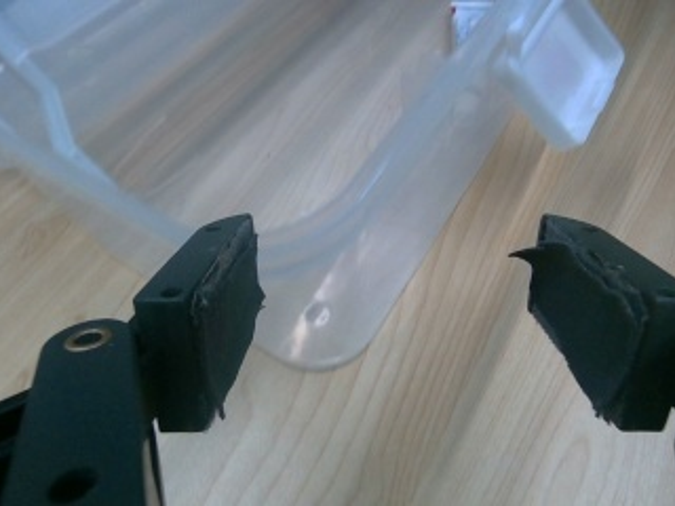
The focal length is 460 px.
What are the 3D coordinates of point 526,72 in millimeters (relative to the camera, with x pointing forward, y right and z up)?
(161, 68, 65)

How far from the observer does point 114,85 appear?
0.345m

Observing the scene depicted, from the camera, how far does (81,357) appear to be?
69mm

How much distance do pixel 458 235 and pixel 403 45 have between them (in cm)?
17.3

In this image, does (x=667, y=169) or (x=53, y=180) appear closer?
(x=667, y=169)

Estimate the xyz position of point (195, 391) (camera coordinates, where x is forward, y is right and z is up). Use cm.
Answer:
(7.7, -2.3, -2.3)

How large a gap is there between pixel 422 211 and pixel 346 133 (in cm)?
7.7

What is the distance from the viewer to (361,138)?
0.281 meters

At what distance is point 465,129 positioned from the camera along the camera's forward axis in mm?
274

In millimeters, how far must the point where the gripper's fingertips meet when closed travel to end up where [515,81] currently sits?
97

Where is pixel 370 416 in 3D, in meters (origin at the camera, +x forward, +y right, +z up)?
(0.189, 0.014, -0.068)

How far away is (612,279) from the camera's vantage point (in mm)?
75

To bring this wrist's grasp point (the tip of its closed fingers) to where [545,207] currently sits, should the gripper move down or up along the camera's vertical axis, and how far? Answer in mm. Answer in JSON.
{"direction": "up", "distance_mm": 26}

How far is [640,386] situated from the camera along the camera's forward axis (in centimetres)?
7.2

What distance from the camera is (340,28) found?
1.156 ft

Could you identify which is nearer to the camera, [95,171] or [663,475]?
[663,475]

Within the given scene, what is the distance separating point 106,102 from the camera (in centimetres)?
33.5

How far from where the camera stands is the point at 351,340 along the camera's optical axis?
0.208m

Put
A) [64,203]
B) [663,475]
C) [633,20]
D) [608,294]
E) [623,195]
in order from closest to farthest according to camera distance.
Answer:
[608,294] → [663,475] → [623,195] → [64,203] → [633,20]

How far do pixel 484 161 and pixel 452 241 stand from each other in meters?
0.060

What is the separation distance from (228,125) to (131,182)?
0.229ft

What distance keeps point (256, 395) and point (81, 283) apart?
0.392ft

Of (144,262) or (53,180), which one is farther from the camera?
(53,180)

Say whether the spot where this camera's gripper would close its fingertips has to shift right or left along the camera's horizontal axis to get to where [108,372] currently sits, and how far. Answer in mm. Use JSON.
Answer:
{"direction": "left", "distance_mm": 48}

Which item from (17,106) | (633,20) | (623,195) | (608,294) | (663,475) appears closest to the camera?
(608,294)

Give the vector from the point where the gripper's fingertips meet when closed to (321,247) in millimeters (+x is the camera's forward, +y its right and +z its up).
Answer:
(129, -24, 5)
